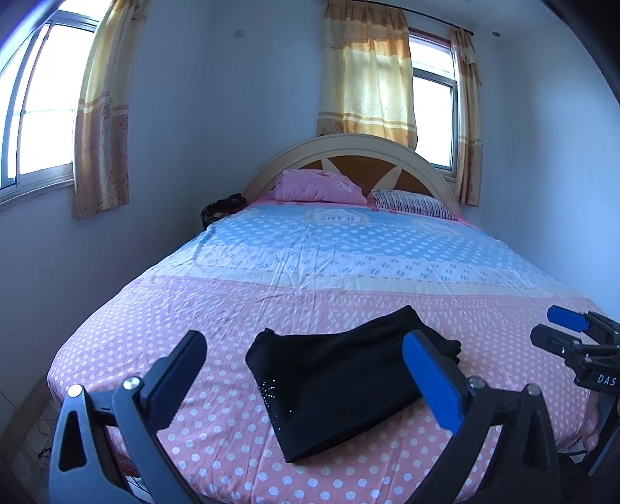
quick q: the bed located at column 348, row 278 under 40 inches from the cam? Yes
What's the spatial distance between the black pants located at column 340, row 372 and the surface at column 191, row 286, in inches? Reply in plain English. Straight line: 15 inches.
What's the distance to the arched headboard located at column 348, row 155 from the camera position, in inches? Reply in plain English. Maybe 69 inches.
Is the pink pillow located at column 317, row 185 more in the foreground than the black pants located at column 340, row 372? No
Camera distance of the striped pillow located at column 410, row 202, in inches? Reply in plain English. I'd estimate 61 inches.
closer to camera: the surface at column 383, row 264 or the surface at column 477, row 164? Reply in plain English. The surface at column 383, row 264 is in front.
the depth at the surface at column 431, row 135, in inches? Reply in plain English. Estimated at 67 inches.
